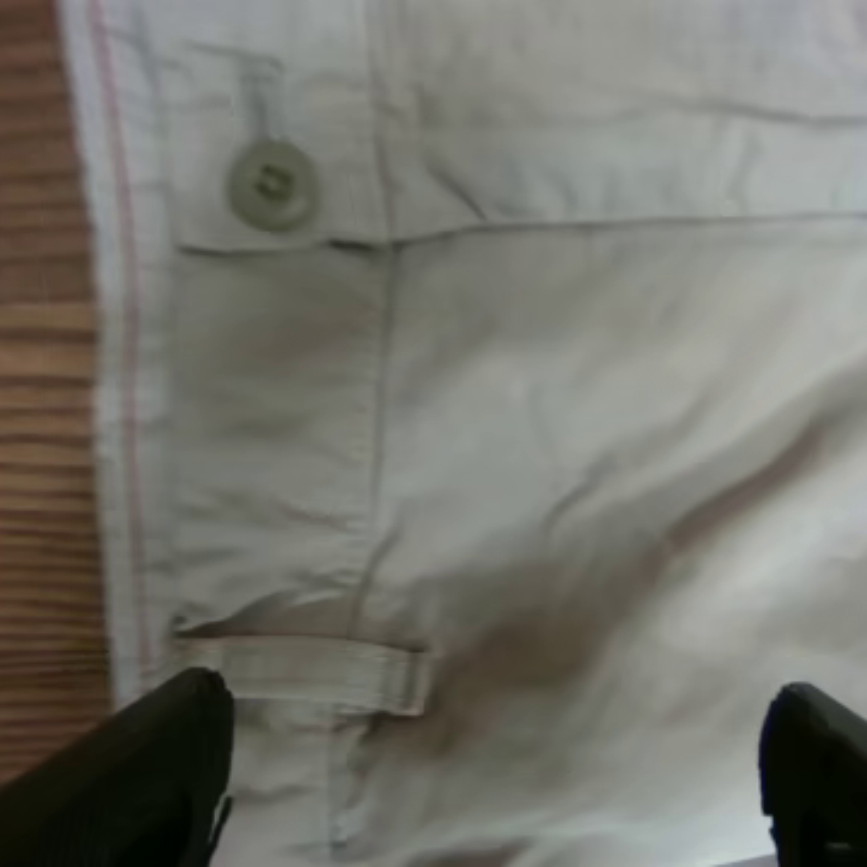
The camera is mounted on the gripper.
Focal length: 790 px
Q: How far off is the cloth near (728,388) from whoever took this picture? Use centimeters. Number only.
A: 17.0
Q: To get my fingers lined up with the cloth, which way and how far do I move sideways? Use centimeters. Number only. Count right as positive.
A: 4.9
